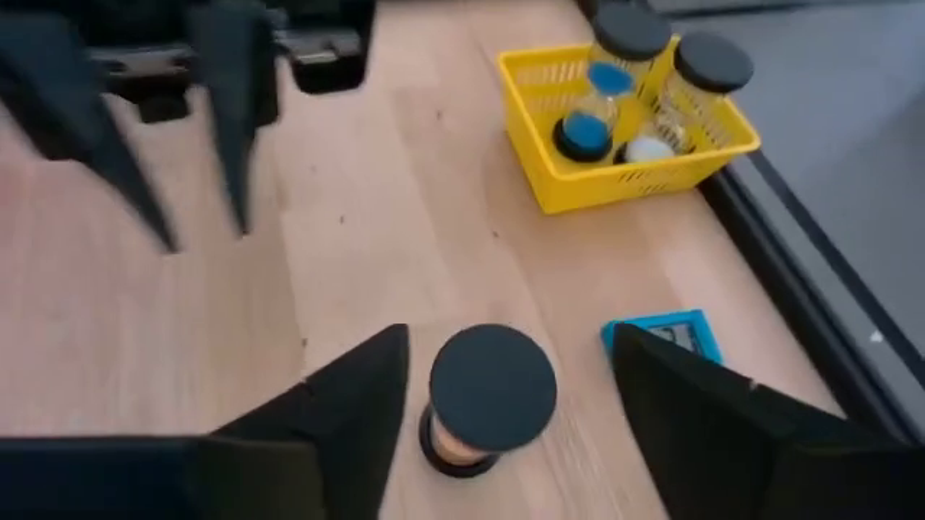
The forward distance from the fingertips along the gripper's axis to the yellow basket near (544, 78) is 0.26 meters.
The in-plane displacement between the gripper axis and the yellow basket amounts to 0.04 meters right and 0.06 meters up.
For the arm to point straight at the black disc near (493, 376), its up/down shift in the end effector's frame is 0.04 meters down.
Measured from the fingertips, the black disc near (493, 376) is 0.06 meters away.
